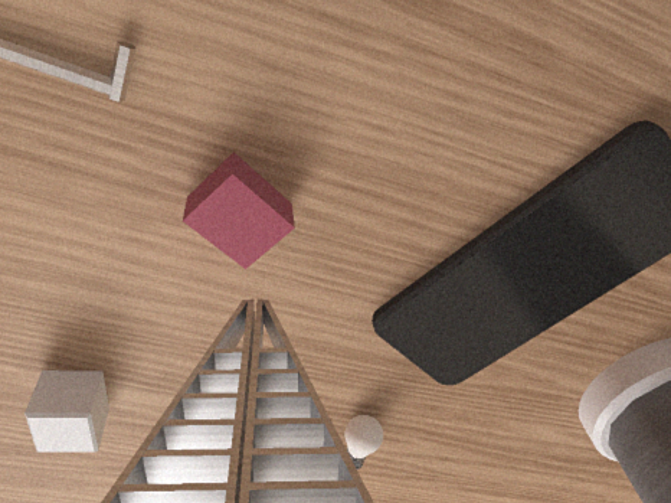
Input: Advance the TCP 100 mm along its approach direction: would it remain short of the bulb at (363, 438)?
Output: no
Input: Project the fingertip-to-block at (239, 212) vector onto the approach axis: how long is it? Answer in a sentence.
Output: Ignoring sideways offset, the block at (239, 212) is ahead of the fingertips along the gripper's axis by 48 mm.
Input: In this picture, the hex key at (64, 68) is left of the gripper or right? Answer in a sentence.
Output: Horizontally, the hex key at (64, 68) is offset from the gripper to the left.
Input: How far into the scene is the phone at (539, 260), counting from the camera? Answer in a sentence.
Output: The camera sees the phone at (539, 260) at a depth of 241 mm.
Input: Say how the jaws should travel, in their own frame, to arrive at the cube at (68, 411). Answer in a sentence.
Output: The gripper-frame move from the fingertips to the cube at (68, 411) is 92 mm left, 87 mm down and 47 mm forward.
Input: In the wrist view, how should the gripper be shifted to sit in line with the block at (239, 212)? Answer in a sentence.
Output: To center the block at (239, 212) on the tool axis, the gripper moves 8 mm left and 11 mm up.
